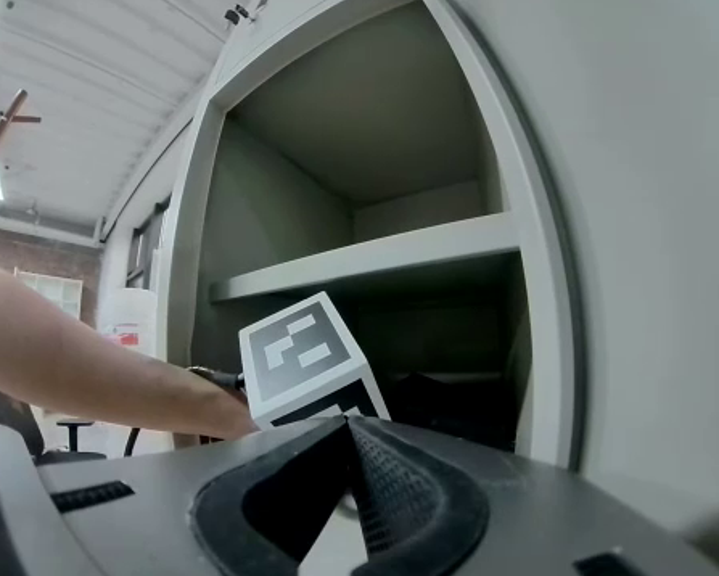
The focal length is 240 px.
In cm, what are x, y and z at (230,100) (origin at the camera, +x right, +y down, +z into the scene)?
(-14.7, -22.0, 22.2)

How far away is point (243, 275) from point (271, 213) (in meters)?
0.160

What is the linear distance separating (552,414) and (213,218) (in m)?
0.317

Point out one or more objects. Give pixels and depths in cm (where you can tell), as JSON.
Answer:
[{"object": "open locker", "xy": [362, 266], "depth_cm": 15.8}, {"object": "forearm", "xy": [58, 356]}]

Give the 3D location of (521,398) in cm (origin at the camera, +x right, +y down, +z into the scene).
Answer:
(15.7, 10.4, 19.7)

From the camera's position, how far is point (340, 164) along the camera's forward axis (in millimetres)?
411

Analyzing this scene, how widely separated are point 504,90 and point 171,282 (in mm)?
257

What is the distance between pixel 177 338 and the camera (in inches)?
6.99

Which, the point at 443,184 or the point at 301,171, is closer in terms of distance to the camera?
the point at 301,171

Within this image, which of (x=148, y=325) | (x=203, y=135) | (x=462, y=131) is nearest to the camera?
(x=203, y=135)

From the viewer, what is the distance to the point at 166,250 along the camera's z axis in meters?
0.188

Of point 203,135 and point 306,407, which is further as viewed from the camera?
point 203,135

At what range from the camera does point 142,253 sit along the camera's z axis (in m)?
2.469

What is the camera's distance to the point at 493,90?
7.4 cm

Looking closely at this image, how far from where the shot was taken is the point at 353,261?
16.1 cm

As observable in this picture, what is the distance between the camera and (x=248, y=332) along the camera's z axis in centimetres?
14.6

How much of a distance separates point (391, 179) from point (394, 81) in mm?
227

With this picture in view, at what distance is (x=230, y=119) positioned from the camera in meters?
0.264
